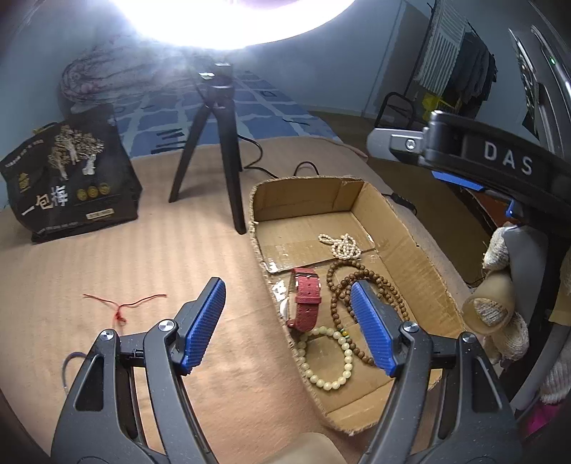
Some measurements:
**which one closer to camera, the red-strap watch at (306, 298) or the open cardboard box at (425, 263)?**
the red-strap watch

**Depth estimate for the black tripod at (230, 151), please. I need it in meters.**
0.234 m

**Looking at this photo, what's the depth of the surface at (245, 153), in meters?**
0.399 m

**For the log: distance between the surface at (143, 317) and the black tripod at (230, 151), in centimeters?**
20.5 cm

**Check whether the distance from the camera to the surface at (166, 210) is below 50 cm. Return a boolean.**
true

